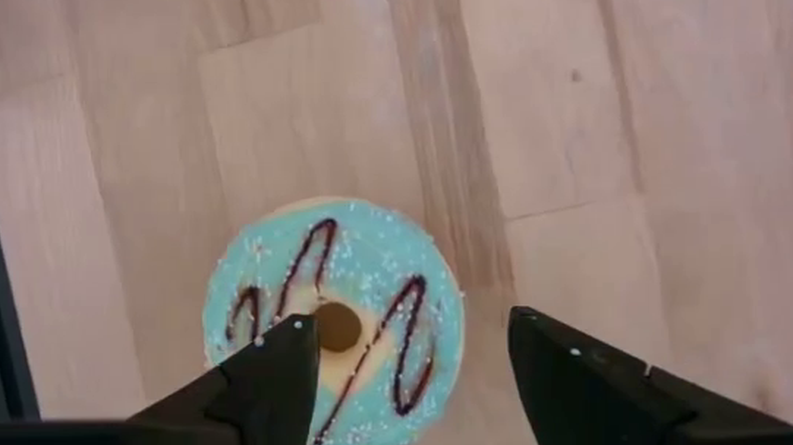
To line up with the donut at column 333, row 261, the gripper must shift left.
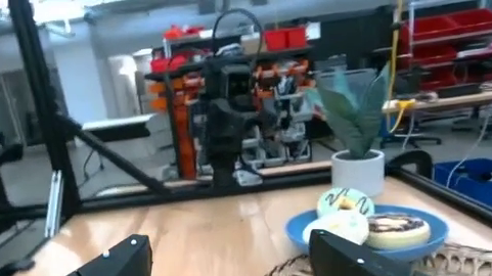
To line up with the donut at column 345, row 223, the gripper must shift right.
